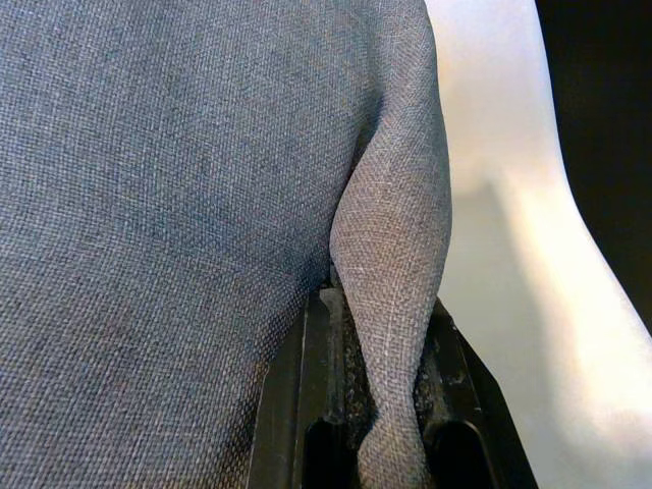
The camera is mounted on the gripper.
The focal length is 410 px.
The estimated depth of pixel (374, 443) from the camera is 6.4 cm.
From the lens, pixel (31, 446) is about 6.5 cm away.
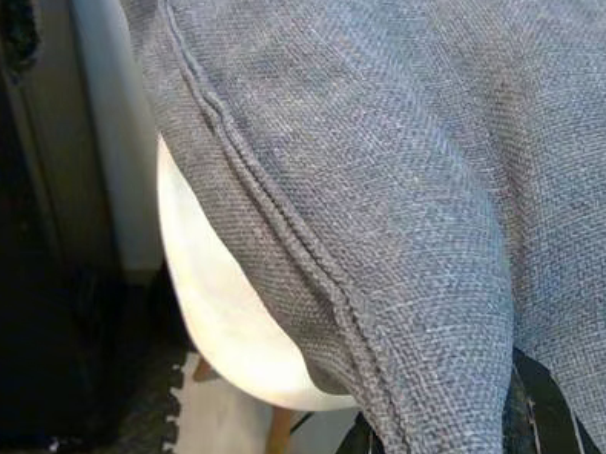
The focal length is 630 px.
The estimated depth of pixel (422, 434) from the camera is 6.6 cm.
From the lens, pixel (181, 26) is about 13.8 cm away.
